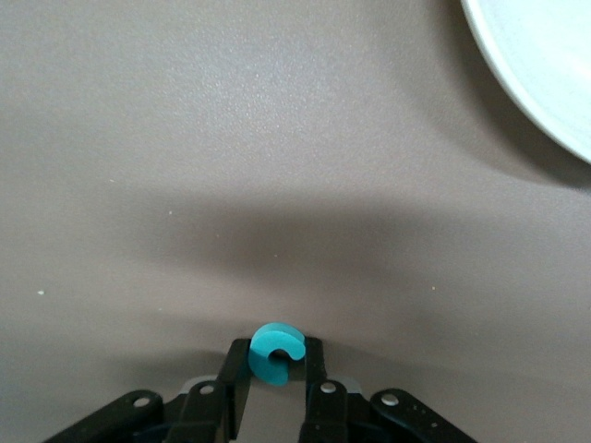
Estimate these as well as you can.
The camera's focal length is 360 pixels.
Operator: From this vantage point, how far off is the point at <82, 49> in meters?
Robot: 0.135 metres
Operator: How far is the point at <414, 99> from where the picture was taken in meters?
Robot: 0.140 metres
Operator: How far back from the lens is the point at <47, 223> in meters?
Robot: 0.147 metres
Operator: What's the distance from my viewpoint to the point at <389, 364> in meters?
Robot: 0.159 metres
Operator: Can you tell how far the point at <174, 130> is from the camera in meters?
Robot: 0.141 metres
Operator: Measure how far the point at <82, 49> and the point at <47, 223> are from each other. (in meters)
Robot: 0.071 metres
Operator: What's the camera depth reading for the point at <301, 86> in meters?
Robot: 0.138 metres
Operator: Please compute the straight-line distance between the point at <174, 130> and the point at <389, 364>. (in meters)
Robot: 0.135 metres
